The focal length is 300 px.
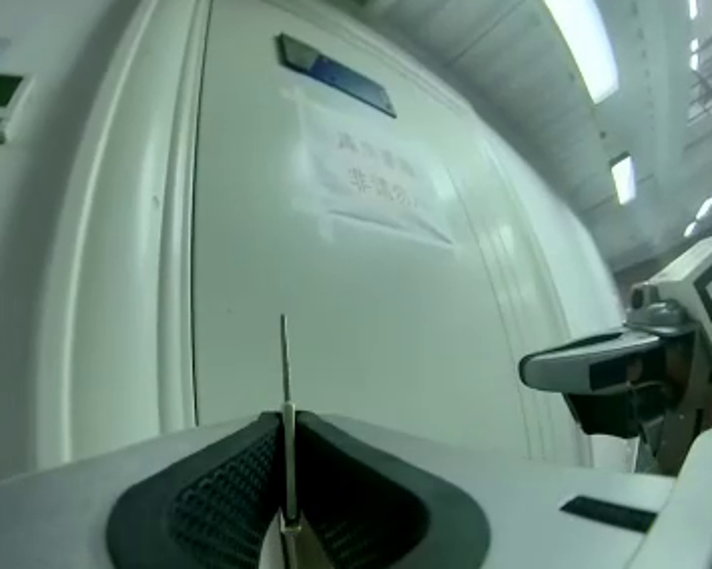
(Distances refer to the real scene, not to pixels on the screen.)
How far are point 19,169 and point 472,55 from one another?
1753 millimetres

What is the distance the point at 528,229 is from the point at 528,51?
1110mm

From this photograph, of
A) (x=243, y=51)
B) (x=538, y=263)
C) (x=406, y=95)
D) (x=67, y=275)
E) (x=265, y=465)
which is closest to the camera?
(x=265, y=465)

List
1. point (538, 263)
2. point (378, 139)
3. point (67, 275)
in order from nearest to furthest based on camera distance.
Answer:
point (67, 275) → point (378, 139) → point (538, 263)

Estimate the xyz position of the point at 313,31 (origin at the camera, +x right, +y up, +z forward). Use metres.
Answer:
(-0.067, 0.587, 0.567)

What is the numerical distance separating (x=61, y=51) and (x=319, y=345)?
0.44 m

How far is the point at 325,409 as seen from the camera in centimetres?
28.3

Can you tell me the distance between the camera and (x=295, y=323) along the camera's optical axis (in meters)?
0.29

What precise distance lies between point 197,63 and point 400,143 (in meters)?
0.40

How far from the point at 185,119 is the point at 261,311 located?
0.757 feet

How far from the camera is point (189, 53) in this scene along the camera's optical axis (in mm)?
298

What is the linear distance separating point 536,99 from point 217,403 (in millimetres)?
2214

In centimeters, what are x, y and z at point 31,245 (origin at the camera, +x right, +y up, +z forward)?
(-23.0, 2.5, 13.8)

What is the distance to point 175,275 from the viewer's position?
0.22 metres

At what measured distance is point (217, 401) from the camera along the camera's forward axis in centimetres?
21.7

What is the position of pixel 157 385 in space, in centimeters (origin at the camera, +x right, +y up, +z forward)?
(-13.9, -7.7, 18.2)

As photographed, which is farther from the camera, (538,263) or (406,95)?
(538,263)

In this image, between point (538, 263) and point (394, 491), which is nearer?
point (394, 491)

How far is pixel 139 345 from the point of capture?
17.7cm

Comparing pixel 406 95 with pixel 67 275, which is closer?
pixel 67 275

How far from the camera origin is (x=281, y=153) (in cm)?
35.5

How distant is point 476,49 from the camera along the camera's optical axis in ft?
4.07

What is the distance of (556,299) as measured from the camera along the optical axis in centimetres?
92.7
